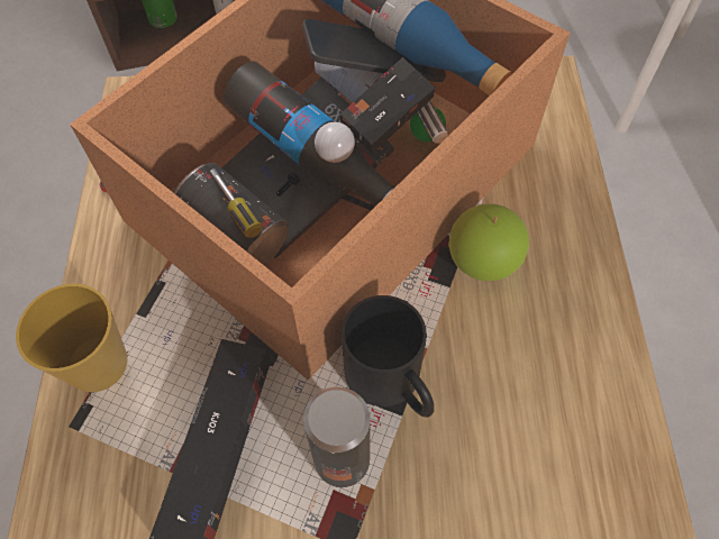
1. If I drew a straight line from the bottle at (x=298, y=130) to the phone at (x=355, y=49), how long would it be? Use metres. Just the number.
0.106
2. how far away is the mug at (x=385, y=346) from the camera in this shot
Use metres. Just the number.
0.711
3. Depth of the bottle at (x=298, y=130) from the viewer? Use metres. Just the number.
0.715
4. Distance of the spot at (x=234, y=172) from the lens? Use metres. Just the number.
0.783
